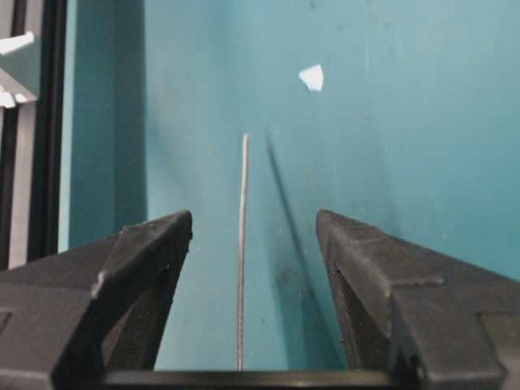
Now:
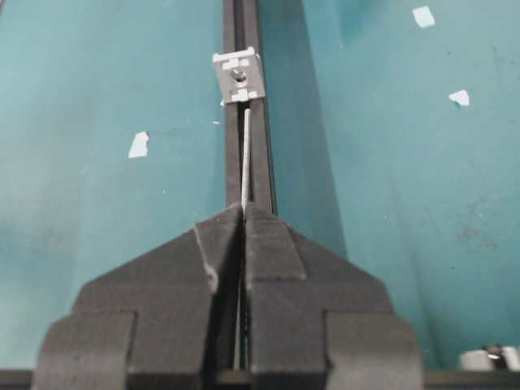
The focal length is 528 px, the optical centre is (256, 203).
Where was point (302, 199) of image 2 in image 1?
[109, 218]
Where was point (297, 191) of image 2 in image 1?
[104, 205]
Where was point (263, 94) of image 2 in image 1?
[35, 97]
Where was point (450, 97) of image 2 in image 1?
[300, 75]
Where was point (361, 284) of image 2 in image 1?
on the gripper
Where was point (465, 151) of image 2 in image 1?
[304, 159]
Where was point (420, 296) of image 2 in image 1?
[222, 357]
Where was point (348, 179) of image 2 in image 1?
[164, 192]
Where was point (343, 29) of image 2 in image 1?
out of view
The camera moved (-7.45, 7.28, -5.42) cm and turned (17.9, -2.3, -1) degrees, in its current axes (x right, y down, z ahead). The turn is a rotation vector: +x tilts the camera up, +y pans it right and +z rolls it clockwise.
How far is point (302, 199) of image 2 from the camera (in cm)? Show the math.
Same point in image 1: (109, 218)
Lens distortion: small
Without the rotation = (109, 218) rotated by (-17.9, 2.3, 1) degrees = (122, 387)
Disparity in y = 387 − 199 = 188 px
Pixels from centre = 387 − 203 = 184 px
Depth = (focal length × move down − pixels from centre × move ahead) ÷ disparity = (528 × 7.28 − 184 × (-5.42)) ÷ 188 = (3843.84 − (-997.28)) ÷ 188 = 4841.12 ÷ 188 = 25.8 cm
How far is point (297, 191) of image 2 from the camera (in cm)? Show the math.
Same point in image 1: (104, 205)
Lens distortion: small
Without the rotation = (104, 205) rotated by (-17.9, 2.3, 1) degrees = (118, 372)
Disparity in y = 372 − 191 = 181 px
Pixels from centre = 372 − 203 = 169 px
Depth = (focal length × move down − pixels from centre × move ahead) ÷ disparity = (528 × 7.28 − 169 × (-5.42)) ÷ 181 = (3843.84 − (-915.98)) ÷ 181 = 4759.82 ÷ 181 = 26.3 cm
